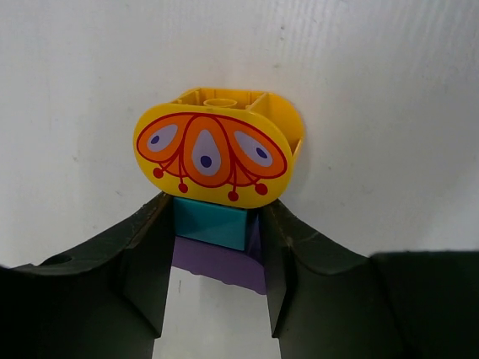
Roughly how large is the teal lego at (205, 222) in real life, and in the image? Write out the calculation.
Real size: about 3.0 cm
Edges: (174, 217), (246, 230)
Apparent size = sqrt((246 - 174)^2 + (230 - 217)^2) = 73 px
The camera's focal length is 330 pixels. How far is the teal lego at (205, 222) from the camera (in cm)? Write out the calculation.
Depth = focal length * real size / apparent size = 330 * 3.0 / 73 = 13.6 cm
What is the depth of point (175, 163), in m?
0.123
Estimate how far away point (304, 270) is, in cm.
6.5
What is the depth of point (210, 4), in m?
0.142
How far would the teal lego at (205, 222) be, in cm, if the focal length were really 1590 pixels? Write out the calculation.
Depth = focal length * real size / apparent size = 1590 * 3.0 / 73 = 65.3 cm
